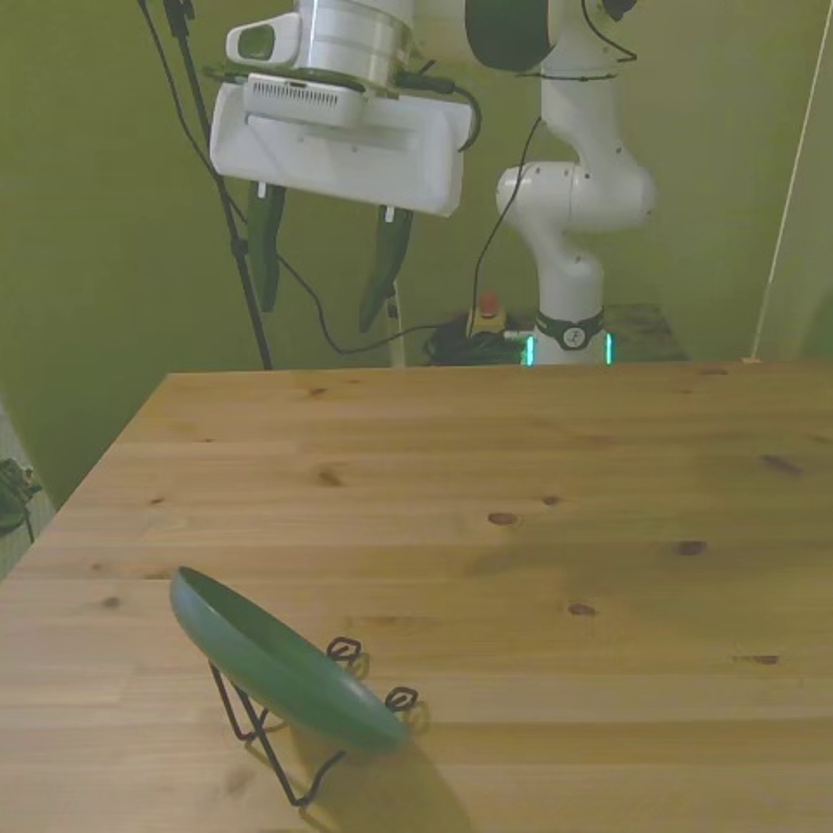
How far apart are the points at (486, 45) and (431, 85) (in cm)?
7.5
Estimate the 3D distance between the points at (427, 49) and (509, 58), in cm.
7.5
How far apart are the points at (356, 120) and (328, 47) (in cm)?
5.0
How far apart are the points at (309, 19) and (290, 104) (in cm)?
6.3
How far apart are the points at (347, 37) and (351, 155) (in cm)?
7.6
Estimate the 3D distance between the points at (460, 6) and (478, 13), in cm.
1.5
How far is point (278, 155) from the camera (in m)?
0.512
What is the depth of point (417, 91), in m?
0.491
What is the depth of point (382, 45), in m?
0.470
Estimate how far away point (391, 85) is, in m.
0.488
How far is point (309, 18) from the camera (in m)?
0.461
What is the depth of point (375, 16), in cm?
46.1
